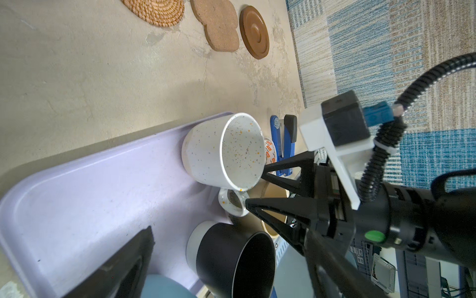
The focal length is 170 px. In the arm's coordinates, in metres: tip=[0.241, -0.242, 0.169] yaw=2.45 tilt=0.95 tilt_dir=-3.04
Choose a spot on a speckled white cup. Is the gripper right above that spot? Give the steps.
Speckled white cup: at (215, 162)
Going straight down, the gripper lands at: (137, 204)
Error right in the image ~ 0.052 m
Error up in the image ~ 0.046 m
Image right, in the arm's axes = (cos(yaw), sin(yaw)) = (cos(2.45), sin(2.45)) = (-0.770, 0.638)
Image up, in the arm's axes = (-sin(yaw), cos(yaw)) = (-0.638, -0.770)
Move = error right * image right + error up * image up = 0.052 * (-0.770, 0.638) + 0.046 * (-0.638, -0.770) = (-0.069, -0.002) m
Goal = tip + move = (0.241, -0.242) + (-0.069, -0.002) = (0.172, -0.244) m
Length of the move = sqrt((-0.069)**2 + (-0.002)**2) = 0.069 m
Lined up (within 0.02 m)? 0.069 >= 0.02, so no
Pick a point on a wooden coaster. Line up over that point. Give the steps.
Wooden coaster: at (253, 29)
Going straight down, the gripper lands at: (137, 204)
Error right in the image ~ 0.225 m
Error up in the image ~ 0.350 m
Image right, in the arm's axes = (cos(yaw), sin(yaw)) = (cos(2.45), sin(2.45)) = (-0.770, 0.638)
Image up, in the arm's axes = (-sin(yaw), cos(yaw)) = (-0.638, -0.770)
Move = error right * image right + error up * image up = 0.225 * (-0.770, 0.638) + 0.350 * (-0.638, -0.770) = (-0.397, -0.126) m
Goal = tip + move = (0.241, -0.242) + (-0.397, -0.126) = (-0.156, -0.368) m
Length of the move = sqrt((-0.397)**2 + (-0.126)**2) = 0.417 m
Already lined up (within 0.02 m)? 0.417 >= 0.02, so no
